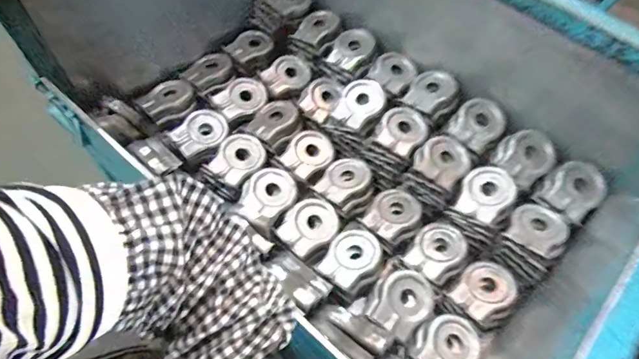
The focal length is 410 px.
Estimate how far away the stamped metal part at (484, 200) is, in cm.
77.9
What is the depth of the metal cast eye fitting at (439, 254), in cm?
79.3
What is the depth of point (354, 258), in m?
0.753
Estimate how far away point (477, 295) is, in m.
0.744
